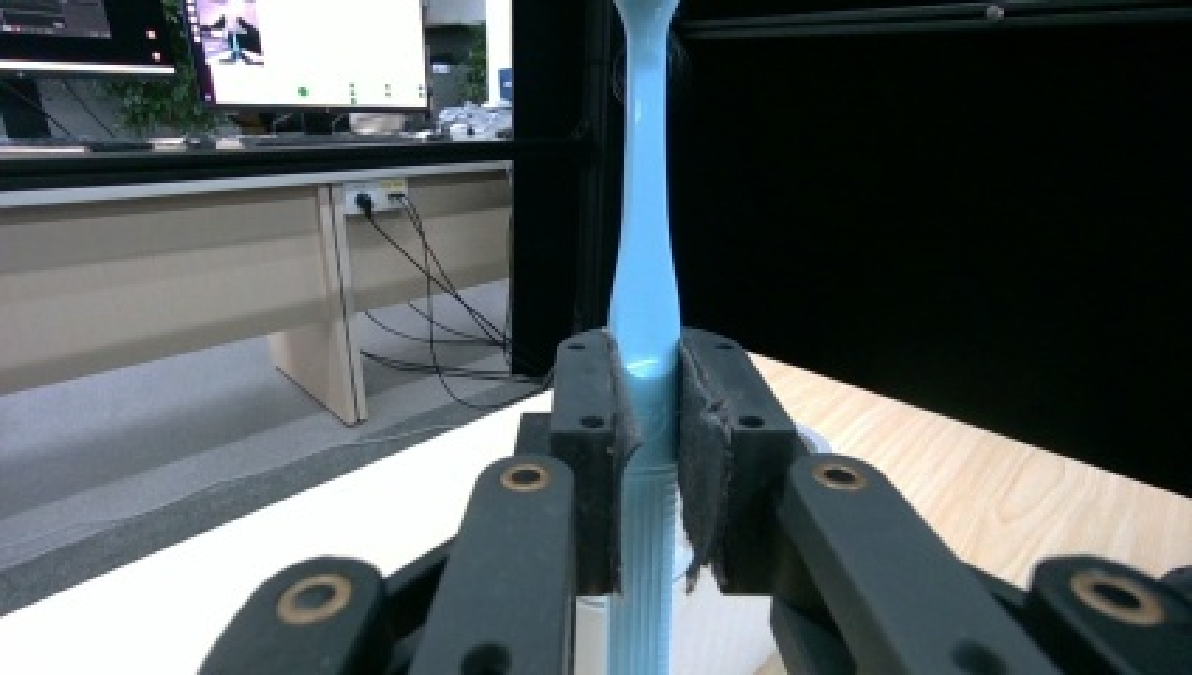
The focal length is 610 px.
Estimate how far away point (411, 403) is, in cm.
179.9
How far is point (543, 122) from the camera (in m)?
1.302
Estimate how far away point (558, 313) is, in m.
1.519
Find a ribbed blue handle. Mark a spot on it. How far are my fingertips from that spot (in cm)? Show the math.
Where the fingertips would meet: at (648, 378), depth ≈ 11.4 cm
Ribbed blue handle: at (648, 465), depth ≈ 9.8 cm
Ahead = object depth - fingertip depth = 9.8 - 11.4 = -1.6 cm
Right of the fingertips ≈ -0.1 cm
Down from the fingertips ≈ 1.3 cm
Straight-line distance = √(ahead² + right² + down²) = √((-1.6)² + (-0.1)² + 1.3²) = 2.1 cm
